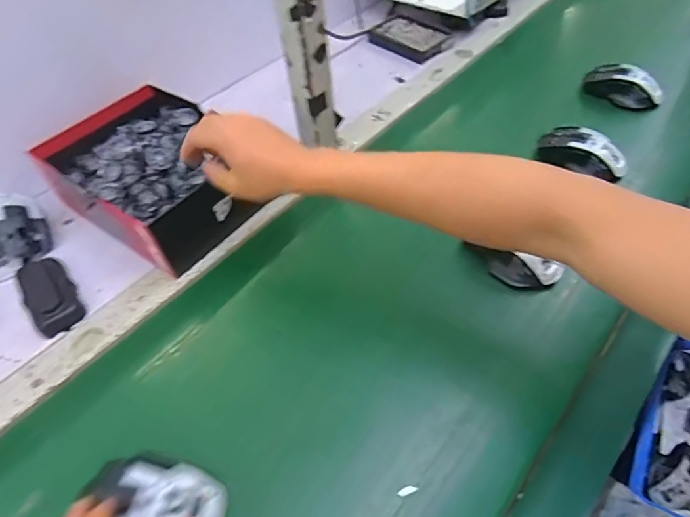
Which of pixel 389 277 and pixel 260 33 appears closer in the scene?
pixel 389 277

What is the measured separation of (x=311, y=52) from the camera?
0.543 metres

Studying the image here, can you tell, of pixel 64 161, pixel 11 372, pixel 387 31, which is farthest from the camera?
pixel 387 31

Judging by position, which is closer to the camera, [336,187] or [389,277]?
[336,187]

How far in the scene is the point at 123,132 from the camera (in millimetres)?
619

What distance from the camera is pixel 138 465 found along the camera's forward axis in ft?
1.284

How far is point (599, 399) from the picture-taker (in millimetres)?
424

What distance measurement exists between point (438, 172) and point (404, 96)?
42.0cm

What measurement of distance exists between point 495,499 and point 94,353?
496 millimetres

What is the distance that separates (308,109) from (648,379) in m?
0.477

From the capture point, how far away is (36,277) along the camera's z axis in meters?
0.541

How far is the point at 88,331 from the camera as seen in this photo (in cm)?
51.7

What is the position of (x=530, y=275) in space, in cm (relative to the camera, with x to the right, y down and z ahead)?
(20.2, 1.9, 50.3)

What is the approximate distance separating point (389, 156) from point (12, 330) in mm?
446

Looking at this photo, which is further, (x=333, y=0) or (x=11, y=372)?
(x=333, y=0)

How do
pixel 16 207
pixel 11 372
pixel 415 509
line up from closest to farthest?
pixel 415 509 < pixel 11 372 < pixel 16 207

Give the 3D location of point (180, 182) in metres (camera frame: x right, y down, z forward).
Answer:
(-0.200, -0.093, 0.589)

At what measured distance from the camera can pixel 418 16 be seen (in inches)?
35.39

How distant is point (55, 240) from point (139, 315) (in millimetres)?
183

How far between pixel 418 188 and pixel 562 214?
11.2 centimetres

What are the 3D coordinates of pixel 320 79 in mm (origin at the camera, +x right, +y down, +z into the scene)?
(-28, -216, 575)

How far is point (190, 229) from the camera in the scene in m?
0.624

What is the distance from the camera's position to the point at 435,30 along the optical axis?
86.6 centimetres
